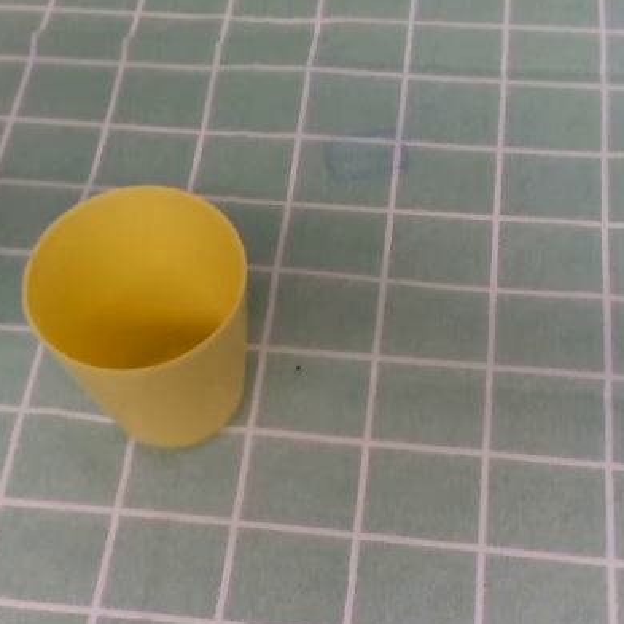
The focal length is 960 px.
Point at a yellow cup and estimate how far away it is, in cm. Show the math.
Pixel: (134, 285)
Opposite edges: (135, 187), (135, 438)
Span in the image = 438 - 187 = 251 px
Physical span: about 9.9 cm
Distance from the camera = focal length * physical span / span in the image = 960 * 9.9 / 251 = 37.9 cm
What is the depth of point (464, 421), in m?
0.402
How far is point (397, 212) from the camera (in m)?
0.454
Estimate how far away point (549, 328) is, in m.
0.423
